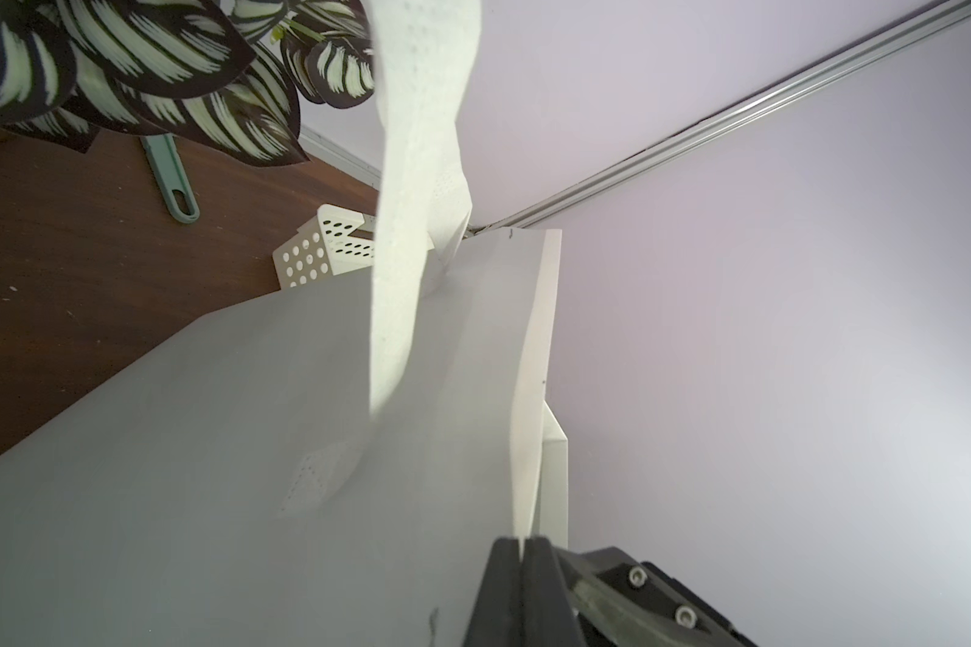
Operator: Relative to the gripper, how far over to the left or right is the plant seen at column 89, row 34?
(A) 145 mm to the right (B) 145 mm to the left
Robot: B
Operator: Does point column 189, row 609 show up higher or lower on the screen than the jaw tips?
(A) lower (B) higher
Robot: A
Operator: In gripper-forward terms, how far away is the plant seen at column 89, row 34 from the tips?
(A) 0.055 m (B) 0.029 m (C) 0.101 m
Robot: C
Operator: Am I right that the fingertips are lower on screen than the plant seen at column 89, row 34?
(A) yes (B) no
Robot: A
